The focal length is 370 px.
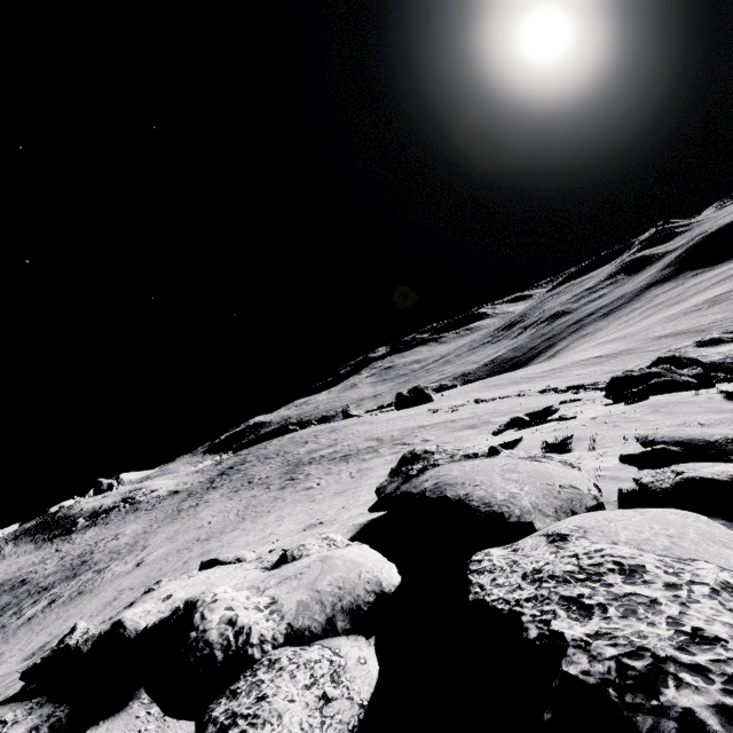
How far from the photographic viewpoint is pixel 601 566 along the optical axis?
1.47m

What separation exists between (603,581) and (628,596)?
129mm

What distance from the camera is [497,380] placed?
58.9 metres

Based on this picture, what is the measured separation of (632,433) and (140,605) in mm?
7994

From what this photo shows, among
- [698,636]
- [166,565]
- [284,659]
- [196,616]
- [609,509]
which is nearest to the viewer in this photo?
[698,636]

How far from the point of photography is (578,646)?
3.59ft

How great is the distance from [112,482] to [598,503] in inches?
3174

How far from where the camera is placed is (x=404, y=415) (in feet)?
125

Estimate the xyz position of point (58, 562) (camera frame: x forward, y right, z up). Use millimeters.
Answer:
(33000, -27689, -17686)

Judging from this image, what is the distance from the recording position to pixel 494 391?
4500cm

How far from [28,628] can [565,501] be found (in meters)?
19.6

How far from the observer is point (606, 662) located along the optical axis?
1.01m

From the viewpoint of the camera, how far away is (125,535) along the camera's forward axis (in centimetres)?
3180

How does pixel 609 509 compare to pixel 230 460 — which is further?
pixel 230 460

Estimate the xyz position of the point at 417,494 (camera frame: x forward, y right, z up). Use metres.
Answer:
(3.28, 0.46, -1.14)

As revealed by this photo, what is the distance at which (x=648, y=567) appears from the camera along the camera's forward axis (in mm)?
1422

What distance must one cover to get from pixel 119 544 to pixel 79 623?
3034 cm

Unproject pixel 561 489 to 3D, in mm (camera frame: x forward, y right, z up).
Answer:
(2705, 1441, -909)

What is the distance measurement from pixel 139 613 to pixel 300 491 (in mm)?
16303

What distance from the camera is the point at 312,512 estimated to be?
1060 cm

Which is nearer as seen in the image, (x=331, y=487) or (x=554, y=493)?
(x=554, y=493)

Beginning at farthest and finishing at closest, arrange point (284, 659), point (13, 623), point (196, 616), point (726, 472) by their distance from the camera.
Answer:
point (13, 623) > point (726, 472) > point (196, 616) > point (284, 659)

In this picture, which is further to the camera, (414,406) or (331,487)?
(414,406)
